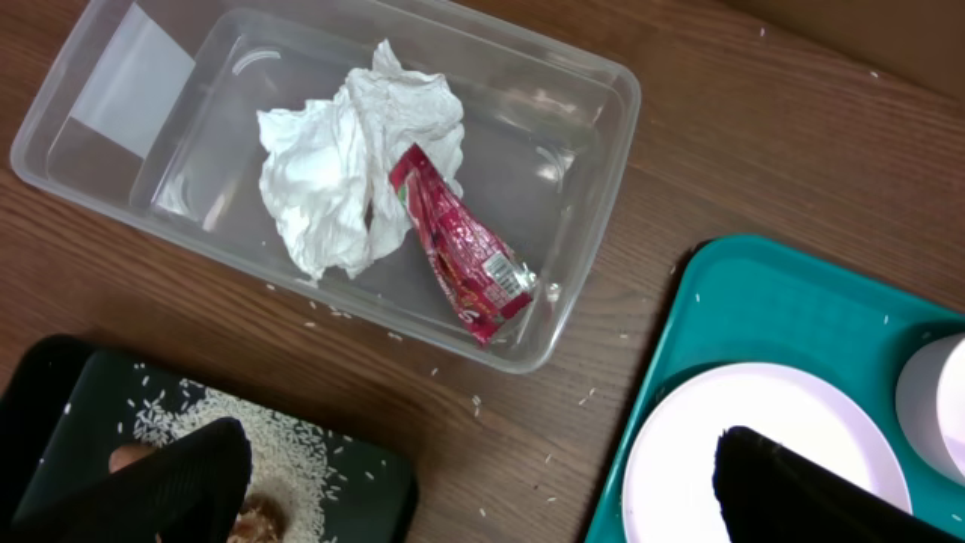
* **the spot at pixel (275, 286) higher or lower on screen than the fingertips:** higher
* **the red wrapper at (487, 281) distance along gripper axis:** 0.236 metres
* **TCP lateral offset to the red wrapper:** right: 0.002 metres
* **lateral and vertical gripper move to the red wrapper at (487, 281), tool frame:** right: 0.002 metres and down: 0.084 metres
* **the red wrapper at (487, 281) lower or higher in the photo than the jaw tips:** higher
